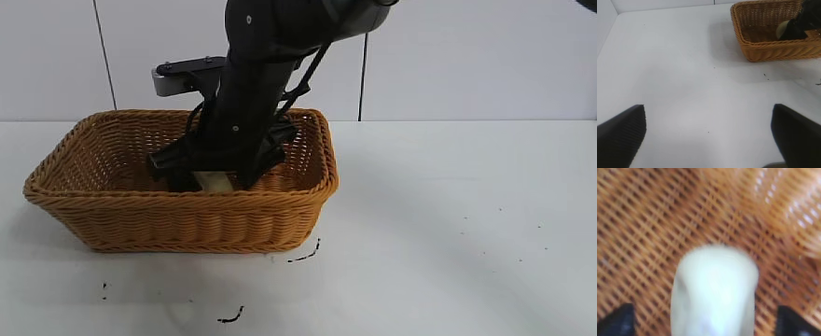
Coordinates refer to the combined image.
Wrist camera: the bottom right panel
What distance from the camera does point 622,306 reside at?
0.361 feet

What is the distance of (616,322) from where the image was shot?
0.320ft

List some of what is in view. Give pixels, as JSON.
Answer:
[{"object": "pastry", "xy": [713, 311]}, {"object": "woven basket floor", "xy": [647, 221]}]

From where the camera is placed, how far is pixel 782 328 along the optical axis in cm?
11.3

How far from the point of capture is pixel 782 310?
0.114 m

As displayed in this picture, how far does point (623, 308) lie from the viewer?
108mm

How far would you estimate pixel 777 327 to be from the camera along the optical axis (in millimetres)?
118

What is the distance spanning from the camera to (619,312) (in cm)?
10.4
